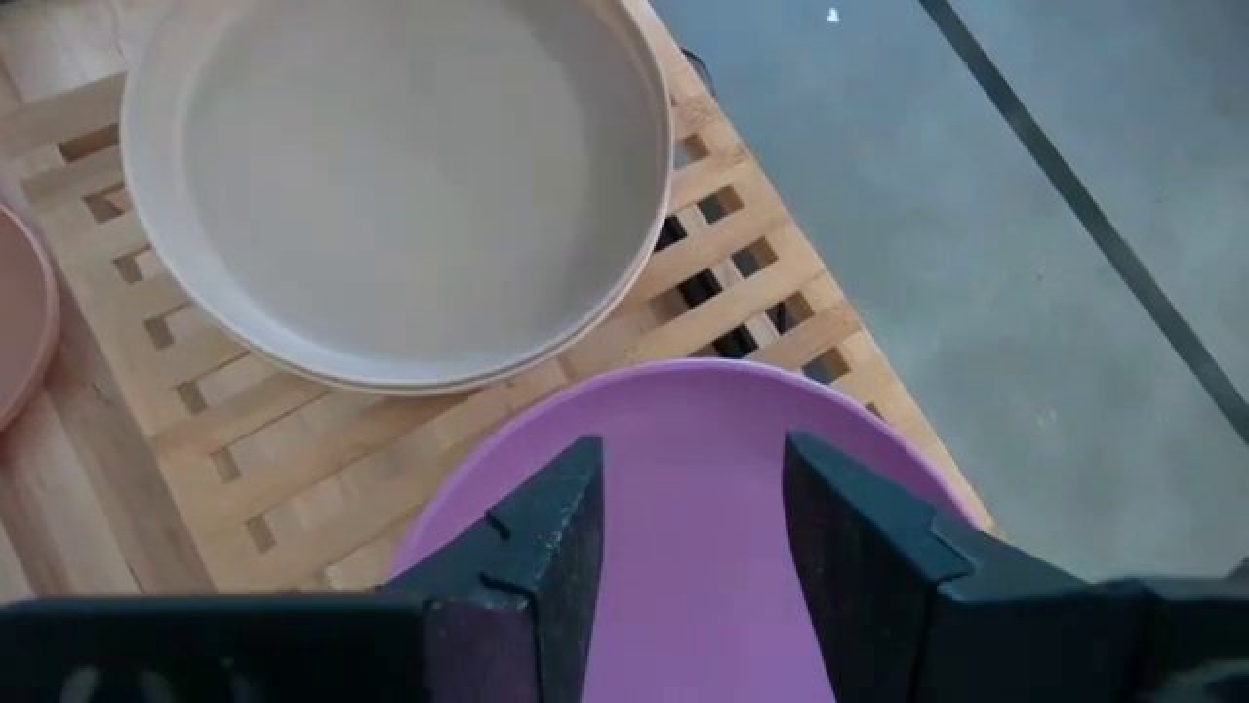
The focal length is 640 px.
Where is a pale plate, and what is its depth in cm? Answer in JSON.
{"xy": [397, 155], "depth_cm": 24.2}
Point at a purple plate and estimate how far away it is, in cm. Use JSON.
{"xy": [705, 637], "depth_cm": 19.4}
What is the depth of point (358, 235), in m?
0.234
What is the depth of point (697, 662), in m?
0.192
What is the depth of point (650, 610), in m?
0.192
